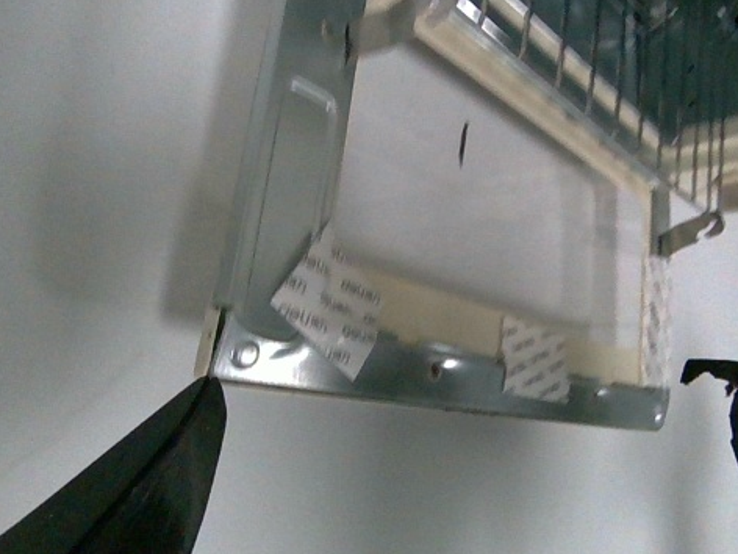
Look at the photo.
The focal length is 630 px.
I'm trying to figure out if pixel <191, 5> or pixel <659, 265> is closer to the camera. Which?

pixel <191, 5>

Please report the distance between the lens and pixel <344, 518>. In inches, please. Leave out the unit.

8.7

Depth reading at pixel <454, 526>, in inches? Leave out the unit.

10.2

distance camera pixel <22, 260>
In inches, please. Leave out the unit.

6.2

